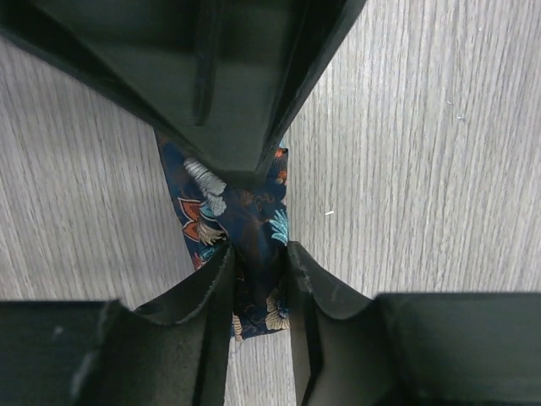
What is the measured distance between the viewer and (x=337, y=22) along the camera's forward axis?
0.06m

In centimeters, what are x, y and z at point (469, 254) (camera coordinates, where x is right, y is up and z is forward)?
(9.9, -2.5, 16.4)

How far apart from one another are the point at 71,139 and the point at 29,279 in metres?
0.08

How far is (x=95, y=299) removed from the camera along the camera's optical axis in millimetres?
167

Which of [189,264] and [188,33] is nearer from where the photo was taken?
[188,33]

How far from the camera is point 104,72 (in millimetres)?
70

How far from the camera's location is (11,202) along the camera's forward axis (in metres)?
0.15

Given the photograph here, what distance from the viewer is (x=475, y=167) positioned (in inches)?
5.93

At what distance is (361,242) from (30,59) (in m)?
0.16

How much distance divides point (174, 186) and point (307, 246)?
6.8 cm

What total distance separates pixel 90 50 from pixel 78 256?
0.12 m

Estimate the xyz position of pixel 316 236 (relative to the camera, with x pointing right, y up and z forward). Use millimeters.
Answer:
(22, -15, 159)

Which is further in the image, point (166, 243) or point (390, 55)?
point (166, 243)

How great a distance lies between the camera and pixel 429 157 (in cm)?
14.9

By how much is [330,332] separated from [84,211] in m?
0.14

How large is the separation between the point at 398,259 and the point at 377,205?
1.22 inches

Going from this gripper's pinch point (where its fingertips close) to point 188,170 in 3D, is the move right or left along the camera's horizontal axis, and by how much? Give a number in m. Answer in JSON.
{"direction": "left", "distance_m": 0.028}

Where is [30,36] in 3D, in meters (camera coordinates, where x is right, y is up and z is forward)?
(-0.042, 0.030, 0.058)

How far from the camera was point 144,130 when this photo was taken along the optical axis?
0.465 ft

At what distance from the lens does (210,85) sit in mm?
78

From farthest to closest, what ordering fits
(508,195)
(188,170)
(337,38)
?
(508,195)
(188,170)
(337,38)

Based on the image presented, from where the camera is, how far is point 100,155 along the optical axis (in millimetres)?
145

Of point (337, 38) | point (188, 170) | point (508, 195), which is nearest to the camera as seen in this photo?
point (337, 38)

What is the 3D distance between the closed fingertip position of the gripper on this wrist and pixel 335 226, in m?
0.04

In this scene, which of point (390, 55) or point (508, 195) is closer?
point (390, 55)

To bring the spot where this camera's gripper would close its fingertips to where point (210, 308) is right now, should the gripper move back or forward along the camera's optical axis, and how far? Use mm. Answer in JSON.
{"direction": "back", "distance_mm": 72}

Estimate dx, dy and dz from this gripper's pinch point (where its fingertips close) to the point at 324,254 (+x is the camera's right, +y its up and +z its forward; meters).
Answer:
(0.029, -0.006, 0.013)
